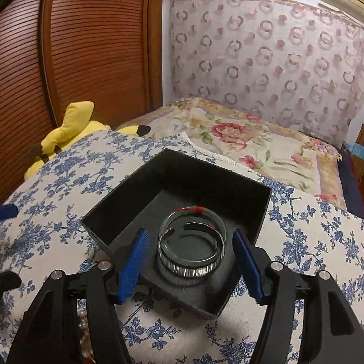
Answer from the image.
the black box located at x=180, y=202 camera depth	21cm
pixel x=163, y=88 depth	197cm
distance camera to pixel x=237, y=325	11cm
range to pixel x=169, y=316	12cm
